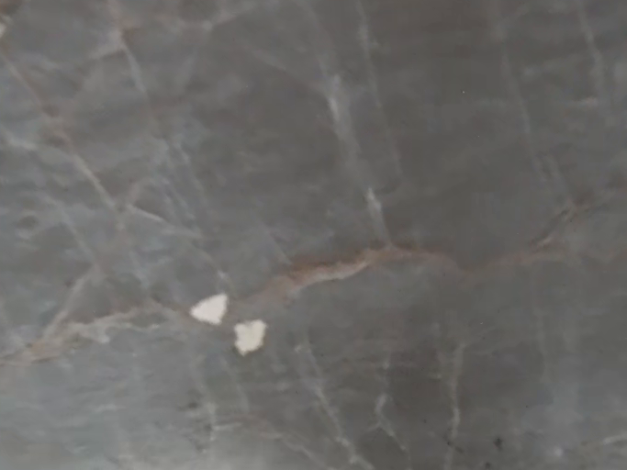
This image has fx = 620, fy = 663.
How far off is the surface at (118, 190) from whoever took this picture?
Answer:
10.0 cm
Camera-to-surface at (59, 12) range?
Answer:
9.8 cm
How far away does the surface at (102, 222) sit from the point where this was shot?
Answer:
10.1 cm
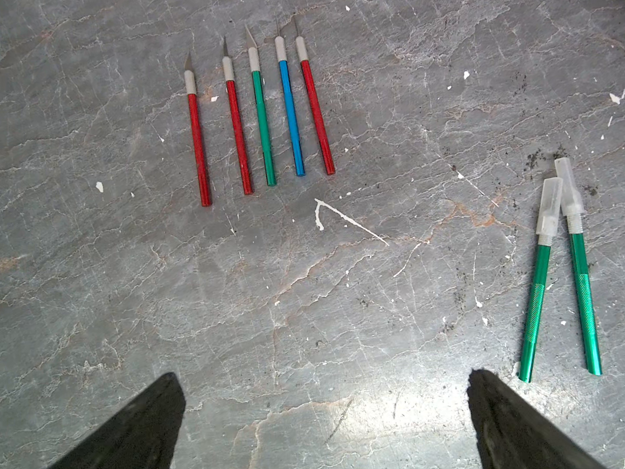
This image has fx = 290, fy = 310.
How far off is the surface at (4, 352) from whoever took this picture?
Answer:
28.2 cm
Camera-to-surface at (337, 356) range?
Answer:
23.4 cm
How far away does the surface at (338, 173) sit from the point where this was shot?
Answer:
24.2 cm
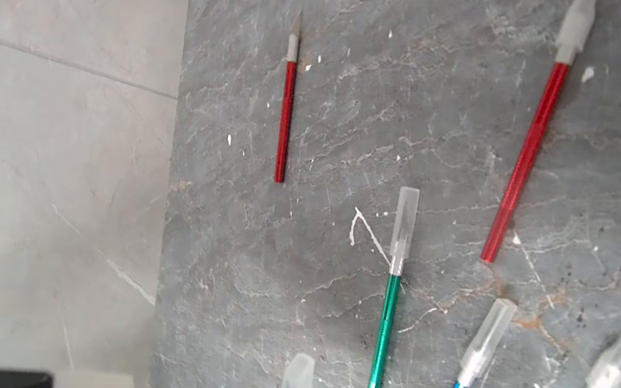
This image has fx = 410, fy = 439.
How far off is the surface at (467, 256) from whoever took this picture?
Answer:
21.8 cm
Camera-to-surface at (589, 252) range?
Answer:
17.1 cm
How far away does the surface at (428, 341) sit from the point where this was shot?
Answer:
23.0 cm
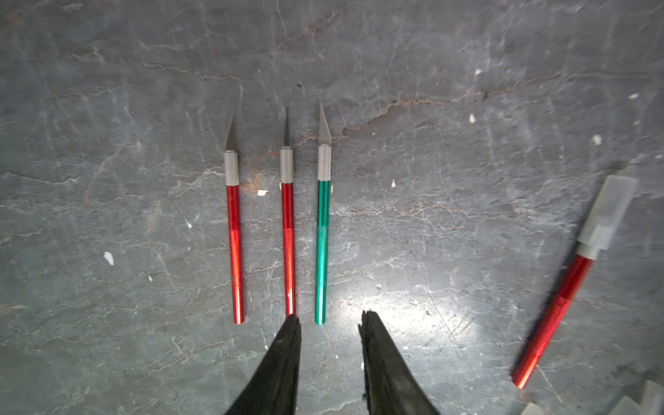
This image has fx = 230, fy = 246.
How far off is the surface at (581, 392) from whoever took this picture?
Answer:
16.3 cm
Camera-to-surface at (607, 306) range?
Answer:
15.1 cm
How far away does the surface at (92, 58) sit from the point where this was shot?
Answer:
14.8 cm
